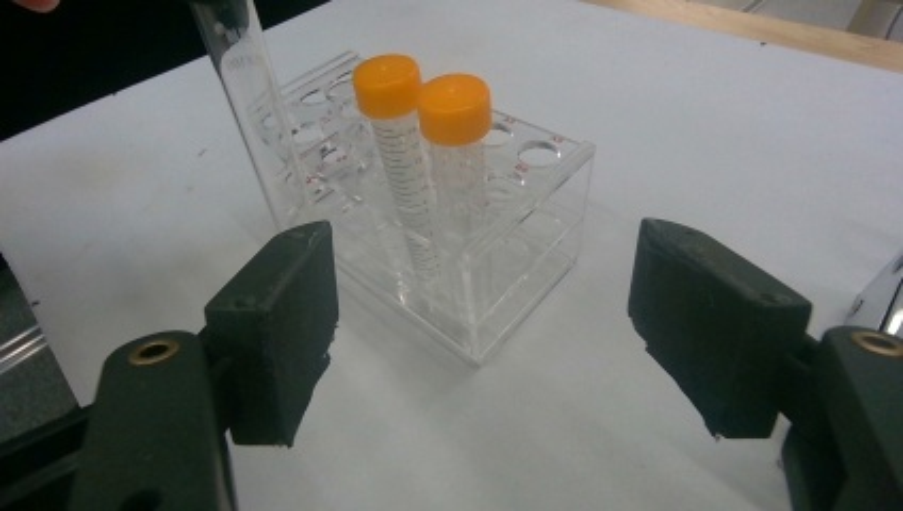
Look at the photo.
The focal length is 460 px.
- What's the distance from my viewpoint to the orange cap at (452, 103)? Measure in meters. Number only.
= 0.12
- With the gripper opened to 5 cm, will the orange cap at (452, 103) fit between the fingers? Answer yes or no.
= Yes
